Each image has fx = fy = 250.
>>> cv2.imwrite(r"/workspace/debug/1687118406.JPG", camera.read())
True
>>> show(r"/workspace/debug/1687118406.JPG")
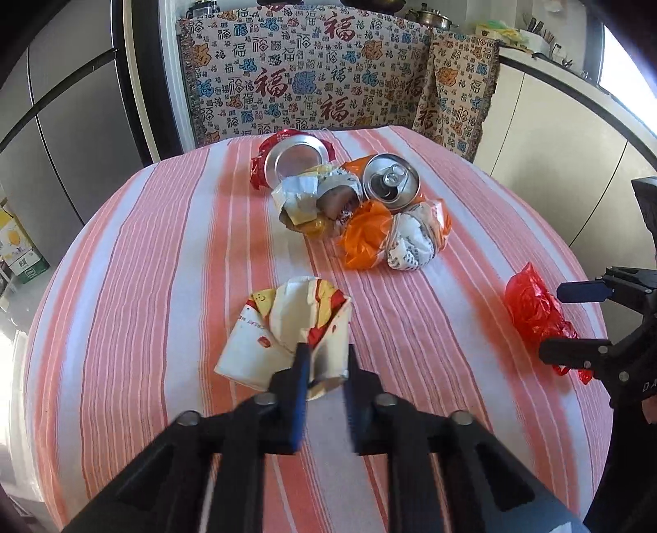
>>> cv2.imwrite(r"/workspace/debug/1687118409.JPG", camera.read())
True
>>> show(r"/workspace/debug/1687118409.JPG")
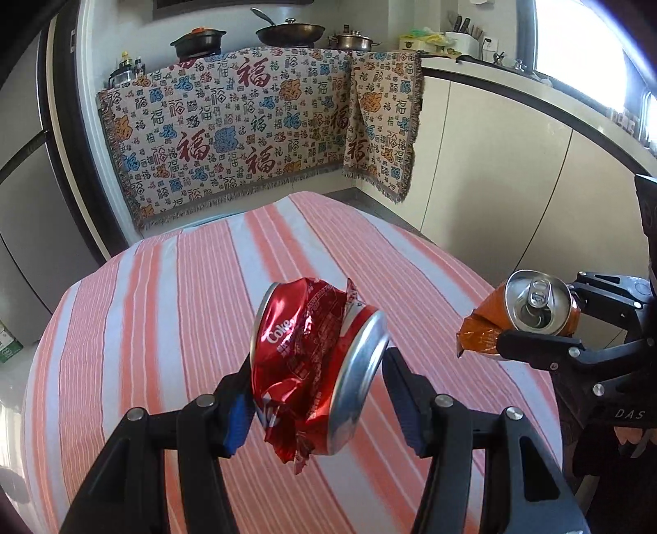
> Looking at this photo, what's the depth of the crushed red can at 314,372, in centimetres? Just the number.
8.8
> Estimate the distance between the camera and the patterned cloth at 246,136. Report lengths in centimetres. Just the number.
77.3
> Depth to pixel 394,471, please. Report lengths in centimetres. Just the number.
14.7
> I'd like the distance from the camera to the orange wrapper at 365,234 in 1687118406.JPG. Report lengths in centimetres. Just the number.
17.4
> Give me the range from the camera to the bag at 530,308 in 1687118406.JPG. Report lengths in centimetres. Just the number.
13.4
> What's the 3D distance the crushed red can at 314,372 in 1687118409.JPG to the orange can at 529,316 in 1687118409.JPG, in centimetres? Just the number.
13.9
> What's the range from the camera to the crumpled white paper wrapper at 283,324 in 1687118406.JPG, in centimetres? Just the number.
14.2
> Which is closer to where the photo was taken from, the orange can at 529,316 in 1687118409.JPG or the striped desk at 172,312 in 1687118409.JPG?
orange can
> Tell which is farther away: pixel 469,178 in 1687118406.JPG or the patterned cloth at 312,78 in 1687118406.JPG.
patterned cloth at 312,78 in 1687118406.JPG
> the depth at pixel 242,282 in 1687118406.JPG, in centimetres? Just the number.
17.6
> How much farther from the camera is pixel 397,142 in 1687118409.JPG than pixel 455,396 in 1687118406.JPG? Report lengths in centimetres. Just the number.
68.9
